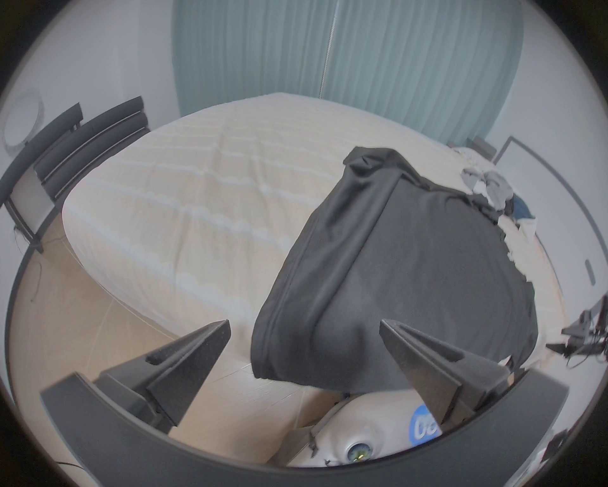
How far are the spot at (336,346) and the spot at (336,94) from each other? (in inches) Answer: Roughly 66.5 in.
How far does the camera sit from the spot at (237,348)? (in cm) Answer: 11.7 cm from the camera.
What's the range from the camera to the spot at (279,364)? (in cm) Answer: I'd estimate 10.8 cm.
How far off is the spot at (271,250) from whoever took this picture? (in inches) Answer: Its depth is about 6.3 in.
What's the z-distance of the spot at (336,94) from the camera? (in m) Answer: It's roughly 1.098 m from the lens.
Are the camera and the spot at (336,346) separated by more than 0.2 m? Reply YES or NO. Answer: NO
